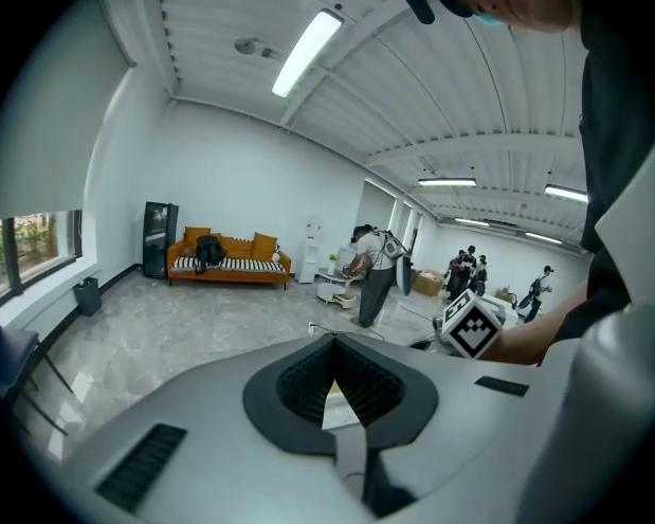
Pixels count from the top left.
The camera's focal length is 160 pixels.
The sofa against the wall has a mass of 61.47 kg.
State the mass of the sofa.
61.47 kg
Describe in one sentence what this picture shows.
A fisheye view from a gripper shows a bright room with white walls, an orange sofa, a marble-like floor and several people in the background.
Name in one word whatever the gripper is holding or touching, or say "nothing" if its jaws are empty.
Nothing
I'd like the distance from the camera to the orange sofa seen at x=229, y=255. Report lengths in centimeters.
235 centimetres.
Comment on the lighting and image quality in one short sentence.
The room is brightly lit by ceiling lights and a window, with strong fisheye distortion and dark corners.
